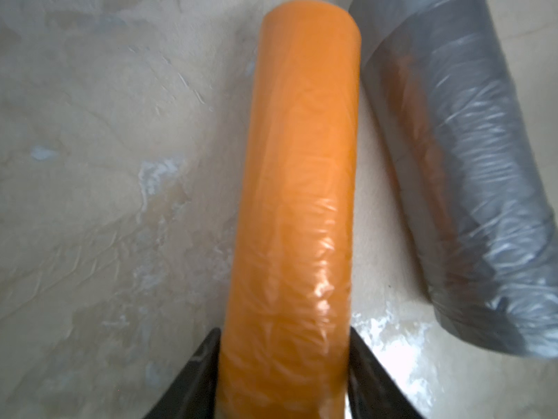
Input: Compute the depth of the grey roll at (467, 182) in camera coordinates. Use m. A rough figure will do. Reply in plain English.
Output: Maybe 0.08 meters.
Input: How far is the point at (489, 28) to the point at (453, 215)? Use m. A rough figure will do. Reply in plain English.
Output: 0.07 meters or so.
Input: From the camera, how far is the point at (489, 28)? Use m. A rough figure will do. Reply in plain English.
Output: Approximately 0.08 meters.
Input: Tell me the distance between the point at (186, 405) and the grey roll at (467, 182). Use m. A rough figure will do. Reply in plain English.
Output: That's roughly 0.11 meters.
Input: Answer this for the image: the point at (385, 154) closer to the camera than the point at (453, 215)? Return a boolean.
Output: false
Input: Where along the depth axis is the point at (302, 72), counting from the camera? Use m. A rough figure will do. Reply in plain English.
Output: Somewhere near 0.08 meters.
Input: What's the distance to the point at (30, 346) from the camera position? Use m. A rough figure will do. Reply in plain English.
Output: Approximately 0.09 meters.
